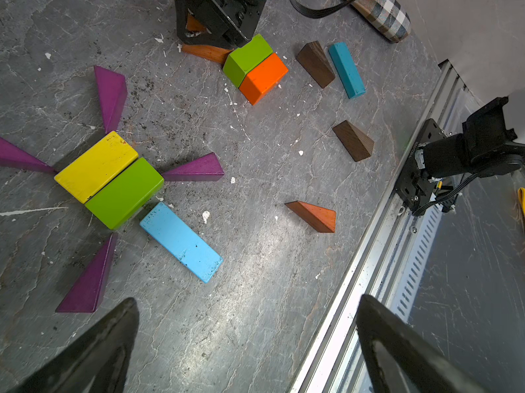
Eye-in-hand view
Looking at the orange brick located at x=267, y=74, how wide is it?
[A] 1.5 cm [B] 6.7 cm [C] 3.2 cm [D] 0.7 cm
-> [C] 3.2 cm
Quick check: width of the green brick located at x=135, y=185?
[A] 3.2 cm [B] 6.2 cm
-> [A] 3.2 cm
What is the length of the orange brick located at x=267, y=74 at its widest or tallest, whichever is longer?
[A] 6.5 cm [B] 3.0 cm [C] 14.1 cm
-> [A] 6.5 cm
Along the viewing direction, how far away is the orange brick located at x=267, y=74?
[A] 50.8 cm [B] 27.9 cm
-> [B] 27.9 cm
